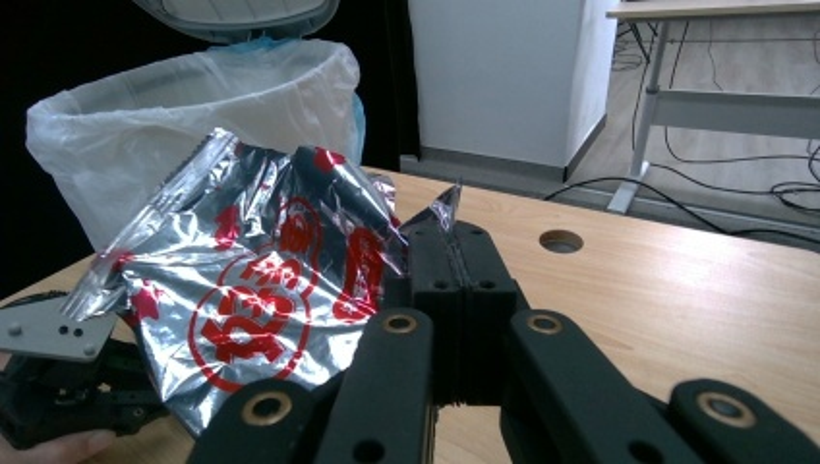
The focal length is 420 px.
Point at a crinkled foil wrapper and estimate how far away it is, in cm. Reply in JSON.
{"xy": [252, 260], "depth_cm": 14.4}
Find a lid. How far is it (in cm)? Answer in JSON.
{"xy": [223, 22], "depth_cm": 37.7}
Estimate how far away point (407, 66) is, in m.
1.88
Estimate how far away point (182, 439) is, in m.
0.33
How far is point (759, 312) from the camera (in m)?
0.37
